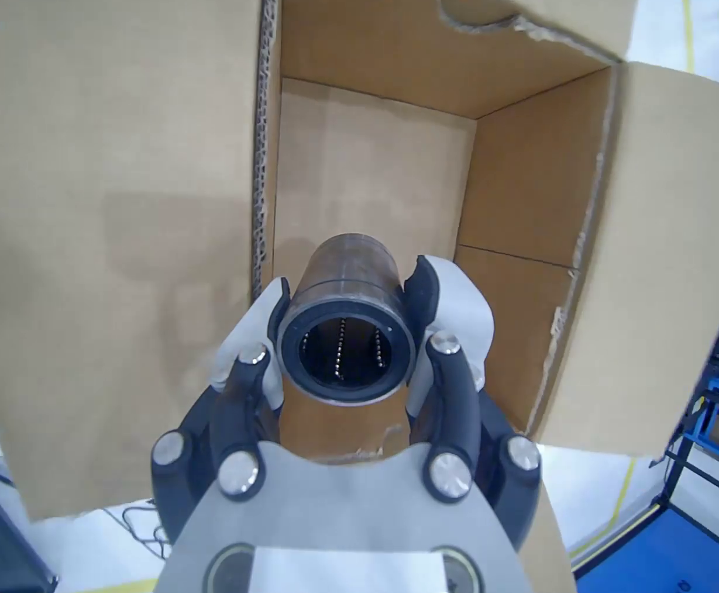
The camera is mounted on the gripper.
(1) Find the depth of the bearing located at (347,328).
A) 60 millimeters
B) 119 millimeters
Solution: B
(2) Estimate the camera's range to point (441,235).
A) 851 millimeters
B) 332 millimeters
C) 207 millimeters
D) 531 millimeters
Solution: B
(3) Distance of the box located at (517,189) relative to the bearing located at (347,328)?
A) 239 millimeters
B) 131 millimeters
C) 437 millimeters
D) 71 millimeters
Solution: A
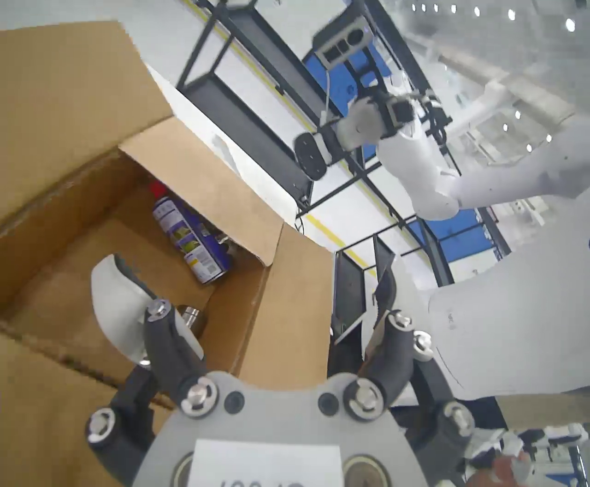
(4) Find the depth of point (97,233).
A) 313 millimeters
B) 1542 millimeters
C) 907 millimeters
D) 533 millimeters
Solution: A
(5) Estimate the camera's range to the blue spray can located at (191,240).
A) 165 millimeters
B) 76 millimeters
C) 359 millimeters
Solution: C
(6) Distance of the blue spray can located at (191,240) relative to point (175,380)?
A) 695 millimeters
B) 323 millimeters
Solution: B
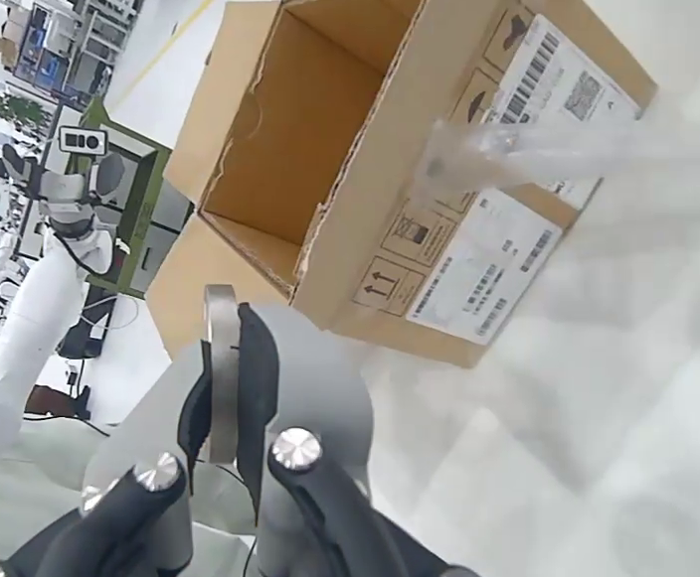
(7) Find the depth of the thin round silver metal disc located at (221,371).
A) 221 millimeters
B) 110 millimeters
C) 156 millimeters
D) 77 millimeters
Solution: B
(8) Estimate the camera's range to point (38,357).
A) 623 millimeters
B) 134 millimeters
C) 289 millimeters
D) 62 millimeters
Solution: A
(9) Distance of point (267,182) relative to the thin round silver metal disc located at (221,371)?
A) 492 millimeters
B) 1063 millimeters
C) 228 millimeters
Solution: A
